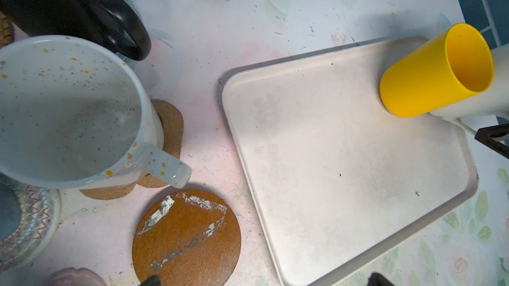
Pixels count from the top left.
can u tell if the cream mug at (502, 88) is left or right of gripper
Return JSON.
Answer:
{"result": "right"}
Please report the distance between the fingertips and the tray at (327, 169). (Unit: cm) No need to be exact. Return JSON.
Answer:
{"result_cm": 22}
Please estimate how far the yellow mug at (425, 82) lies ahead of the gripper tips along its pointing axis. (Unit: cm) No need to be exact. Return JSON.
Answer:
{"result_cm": 20}
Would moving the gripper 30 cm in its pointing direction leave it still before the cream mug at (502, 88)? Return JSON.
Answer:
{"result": false}
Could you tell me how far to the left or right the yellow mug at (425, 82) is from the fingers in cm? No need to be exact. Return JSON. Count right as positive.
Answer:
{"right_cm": 20}
